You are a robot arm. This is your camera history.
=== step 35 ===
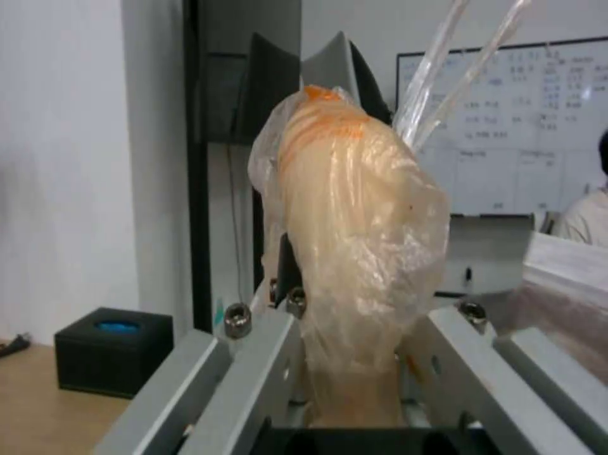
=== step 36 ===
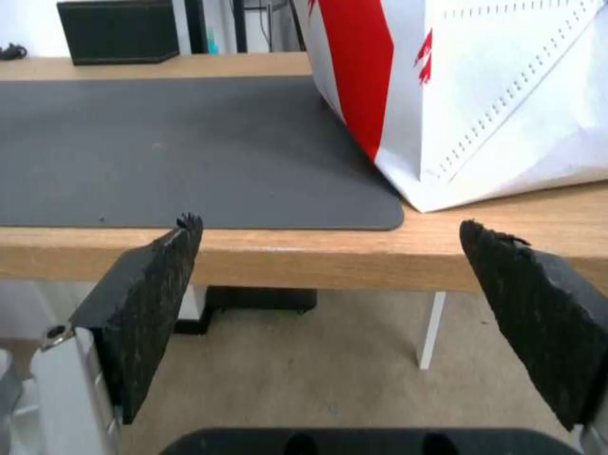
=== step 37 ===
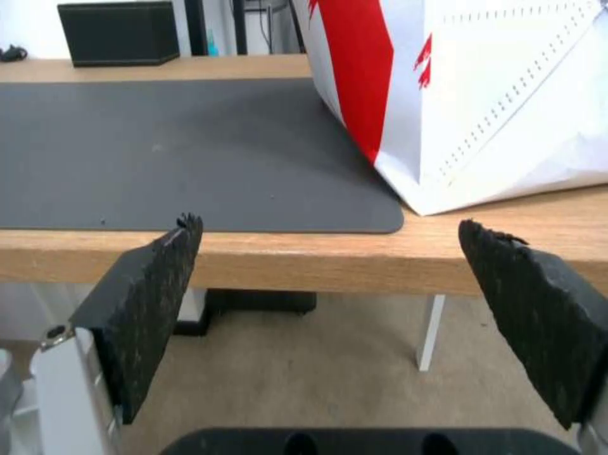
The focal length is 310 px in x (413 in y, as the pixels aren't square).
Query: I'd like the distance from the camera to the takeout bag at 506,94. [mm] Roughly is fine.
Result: 213
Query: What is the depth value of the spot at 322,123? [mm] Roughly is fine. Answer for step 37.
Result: 383
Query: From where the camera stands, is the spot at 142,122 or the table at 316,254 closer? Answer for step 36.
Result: table at 316,254
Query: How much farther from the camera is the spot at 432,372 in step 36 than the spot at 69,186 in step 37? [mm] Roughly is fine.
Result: 759
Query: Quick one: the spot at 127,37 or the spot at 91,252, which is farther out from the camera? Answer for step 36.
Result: spot at 127,37
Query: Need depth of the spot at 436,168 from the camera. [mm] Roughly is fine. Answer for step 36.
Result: 227
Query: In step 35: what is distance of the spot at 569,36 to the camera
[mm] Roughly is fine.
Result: 2353
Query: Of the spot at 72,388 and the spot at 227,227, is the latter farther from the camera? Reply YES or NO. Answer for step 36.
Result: YES
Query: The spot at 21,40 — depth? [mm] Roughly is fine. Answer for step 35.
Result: 693
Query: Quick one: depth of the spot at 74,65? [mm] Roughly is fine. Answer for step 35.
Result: 685
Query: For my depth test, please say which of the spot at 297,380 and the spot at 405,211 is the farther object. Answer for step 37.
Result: spot at 297,380
